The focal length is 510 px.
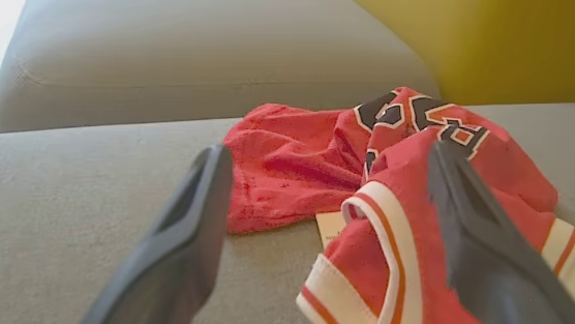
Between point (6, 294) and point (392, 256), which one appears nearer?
point (392, 256)

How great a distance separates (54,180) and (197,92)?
0.879 ft

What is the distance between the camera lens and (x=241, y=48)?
63.1cm

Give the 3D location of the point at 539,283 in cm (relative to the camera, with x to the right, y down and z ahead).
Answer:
(3.7, 1.8, 7.2)

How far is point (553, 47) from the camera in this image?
67.9 cm

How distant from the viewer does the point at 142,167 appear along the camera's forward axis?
360 millimetres

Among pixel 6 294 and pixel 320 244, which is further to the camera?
pixel 320 244

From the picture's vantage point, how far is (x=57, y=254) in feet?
0.93

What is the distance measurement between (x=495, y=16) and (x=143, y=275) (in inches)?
27.53

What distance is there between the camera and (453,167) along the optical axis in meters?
0.09

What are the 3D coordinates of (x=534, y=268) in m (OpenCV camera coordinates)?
(0.037, 0.016, 0.074)

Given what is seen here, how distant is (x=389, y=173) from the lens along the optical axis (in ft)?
0.80

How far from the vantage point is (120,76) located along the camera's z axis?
568mm

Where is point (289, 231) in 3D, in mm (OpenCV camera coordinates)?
(2, 41, 309)

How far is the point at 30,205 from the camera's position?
1.035 feet

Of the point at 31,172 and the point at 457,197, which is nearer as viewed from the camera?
the point at 457,197

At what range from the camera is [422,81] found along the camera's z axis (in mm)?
721

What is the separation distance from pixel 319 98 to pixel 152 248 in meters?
0.56

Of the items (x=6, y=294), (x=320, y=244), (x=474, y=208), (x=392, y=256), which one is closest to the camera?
(x=474, y=208)

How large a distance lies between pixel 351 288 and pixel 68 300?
0.14 m

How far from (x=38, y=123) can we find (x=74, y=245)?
1.014ft

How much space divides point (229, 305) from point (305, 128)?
0.568 feet

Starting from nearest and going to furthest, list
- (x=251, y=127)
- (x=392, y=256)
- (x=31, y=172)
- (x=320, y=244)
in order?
(x=392, y=256) → (x=320, y=244) → (x=31, y=172) → (x=251, y=127)
